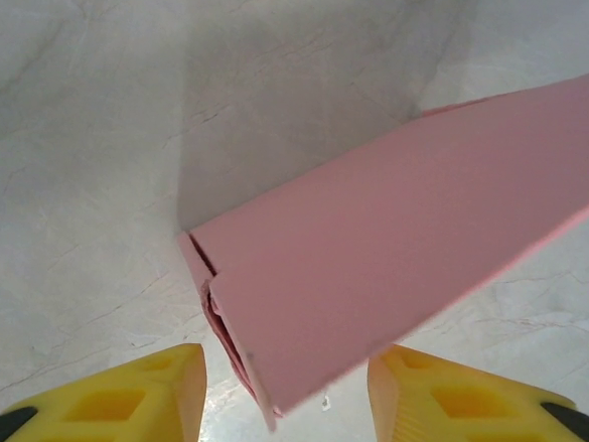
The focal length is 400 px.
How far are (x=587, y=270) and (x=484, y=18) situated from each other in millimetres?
187

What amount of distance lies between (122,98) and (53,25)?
4.2cm

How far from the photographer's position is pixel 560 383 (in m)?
0.280

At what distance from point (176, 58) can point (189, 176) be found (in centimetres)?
5.7

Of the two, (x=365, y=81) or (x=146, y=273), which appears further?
(x=365, y=81)

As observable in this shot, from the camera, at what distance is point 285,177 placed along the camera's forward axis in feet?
0.686

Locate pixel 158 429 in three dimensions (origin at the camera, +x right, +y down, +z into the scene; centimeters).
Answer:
(-2.1, 3.3, 6.2)

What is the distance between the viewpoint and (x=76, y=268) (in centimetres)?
18.0

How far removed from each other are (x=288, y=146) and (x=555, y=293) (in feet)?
0.696

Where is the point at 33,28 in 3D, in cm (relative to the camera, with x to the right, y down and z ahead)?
(-11.6, -8.5, 16.9)

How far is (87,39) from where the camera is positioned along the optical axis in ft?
0.578

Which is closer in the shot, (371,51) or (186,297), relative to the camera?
(186,297)

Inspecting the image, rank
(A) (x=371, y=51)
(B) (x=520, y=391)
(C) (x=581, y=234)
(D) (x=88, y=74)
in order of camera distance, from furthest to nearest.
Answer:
(C) (x=581, y=234)
(A) (x=371, y=51)
(D) (x=88, y=74)
(B) (x=520, y=391)

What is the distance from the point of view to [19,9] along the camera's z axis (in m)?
0.167

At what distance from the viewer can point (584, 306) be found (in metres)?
0.283

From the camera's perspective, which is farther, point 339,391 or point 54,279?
point 339,391

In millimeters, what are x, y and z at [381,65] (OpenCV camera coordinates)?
(49, -88, 223)

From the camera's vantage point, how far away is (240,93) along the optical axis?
199 mm

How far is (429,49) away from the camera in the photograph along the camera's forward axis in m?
0.232

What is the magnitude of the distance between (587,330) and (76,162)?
0.343 meters

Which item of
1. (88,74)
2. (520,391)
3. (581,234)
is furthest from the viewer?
(581,234)

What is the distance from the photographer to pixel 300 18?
207 millimetres

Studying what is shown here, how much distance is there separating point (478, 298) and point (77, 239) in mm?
233
